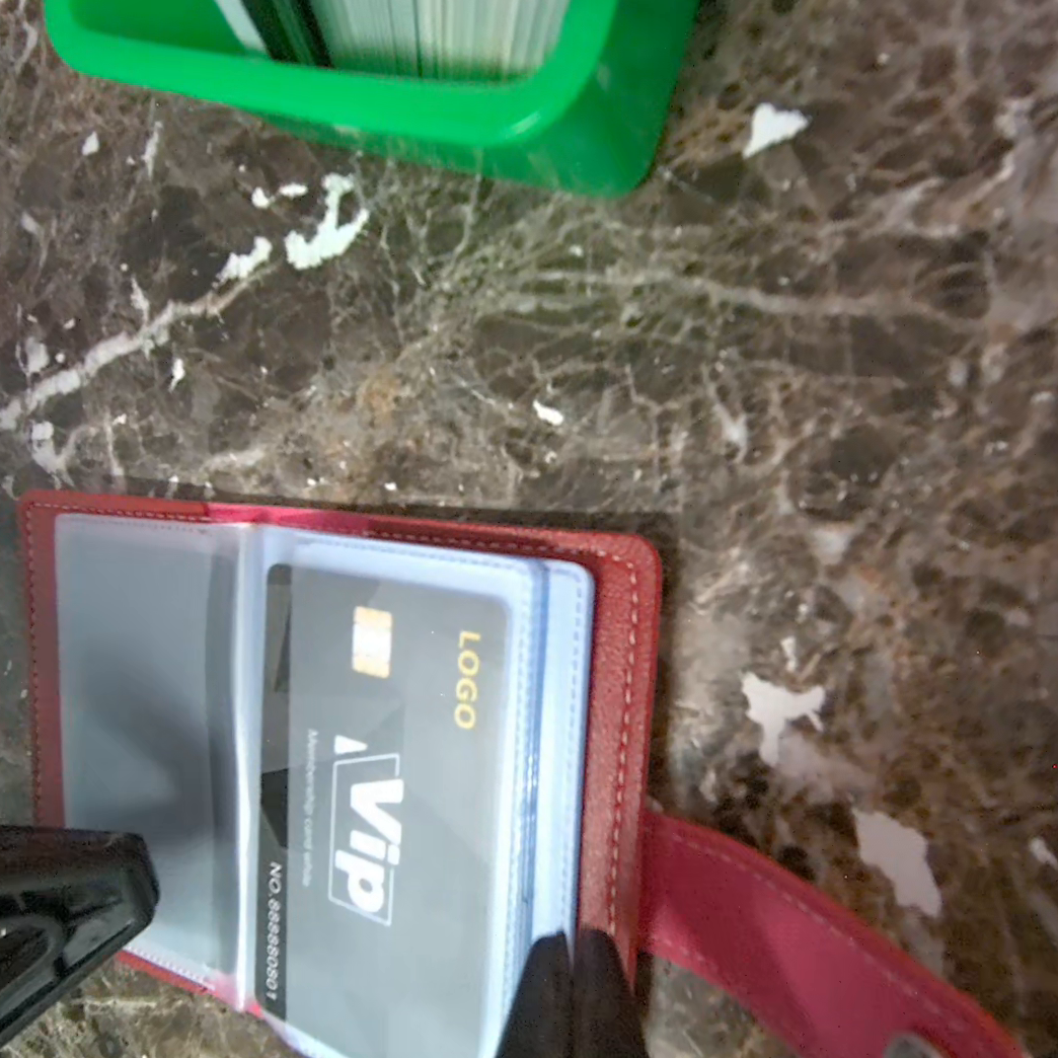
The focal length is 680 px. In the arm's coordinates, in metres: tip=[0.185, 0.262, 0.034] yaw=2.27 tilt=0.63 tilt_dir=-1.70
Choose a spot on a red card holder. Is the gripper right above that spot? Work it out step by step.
Red card holder: pixel (725, 914)
Spot straight below the gripper: (620, 898)
Offset right in the image: about 0.019 m
Offset up in the image: about 0.004 m
Image right, in the arm's axes = (cos(yaw), sin(yaw)) = (cos(2.27), sin(2.27)) = (-0.644, 0.765)
Image up, in the arm's axes = (-sin(yaw), cos(yaw)) = (-0.765, -0.644)
Move = offset right * image right + offset up * image up = 0.019 * (-0.644, 0.765) + 0.004 * (-0.765, -0.644) = (-0.015, 0.012) m
Target = tip + move = (0.185, 0.262) + (-0.015, 0.012) = (0.170, 0.274) m
Distance to move = sqrt((-0.015)^2 + 0.012^2) = 0.019 m
Lined up (within 0.02 m)? 0.019 < 0.02, so yes
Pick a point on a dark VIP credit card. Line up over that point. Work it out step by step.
Dark VIP credit card: pixel (386, 661)
Spot straight below the gripper: (620, 898)
Offset right in the image: about -0.037 m
Offset up in the image: about 0.037 m
Image right, in the arm's axes = (cos(yaw), sin(yaw)) = (cos(2.27), sin(2.27)) = (-0.644, 0.765)
Image up, in the arm's axes = (-sin(yaw), cos(yaw)) = (-0.765, -0.644)
Move = offset right * image right + offset up * image up = -0.037 * (-0.644, 0.765) + 0.037 * (-0.765, -0.644) = (-0.004, -0.052) m
Target = tip + move = (0.185, 0.262) + (-0.004, -0.052) = (0.181, 0.210) m
Distance to move = sqrt((-0.004)^2 + (-0.052)^2) = 0.052 m
Lined up to begin with (within 0.02 m)? 0.052 >= 0.02, so no
